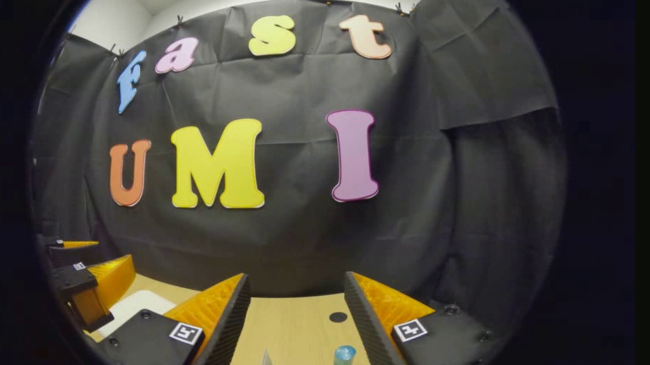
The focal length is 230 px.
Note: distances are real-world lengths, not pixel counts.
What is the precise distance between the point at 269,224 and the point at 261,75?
0.657 meters

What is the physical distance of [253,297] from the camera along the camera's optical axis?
0.695 m

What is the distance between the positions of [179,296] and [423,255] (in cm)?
97.3

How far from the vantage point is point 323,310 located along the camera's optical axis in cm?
62.6

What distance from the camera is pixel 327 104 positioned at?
754 mm

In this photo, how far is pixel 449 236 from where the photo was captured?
85.0 cm

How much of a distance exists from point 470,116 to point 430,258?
69.7cm

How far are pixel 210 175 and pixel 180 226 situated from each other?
10.51 inches

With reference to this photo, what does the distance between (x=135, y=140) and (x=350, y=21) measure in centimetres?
124.7

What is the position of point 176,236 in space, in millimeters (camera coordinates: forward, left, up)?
(698, 568, -248)

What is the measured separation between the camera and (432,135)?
2.791 feet

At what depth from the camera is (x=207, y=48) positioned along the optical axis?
78.3 centimetres

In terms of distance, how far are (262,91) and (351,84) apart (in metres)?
0.343

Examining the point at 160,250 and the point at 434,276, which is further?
the point at 434,276

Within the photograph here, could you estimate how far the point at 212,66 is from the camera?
77.0 cm

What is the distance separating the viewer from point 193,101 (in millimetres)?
748

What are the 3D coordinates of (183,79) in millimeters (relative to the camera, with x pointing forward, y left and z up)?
(758, 631, 539)

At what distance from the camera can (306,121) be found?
2.418 ft

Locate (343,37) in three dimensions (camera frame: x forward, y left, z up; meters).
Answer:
(0.797, -0.109, 0.737)
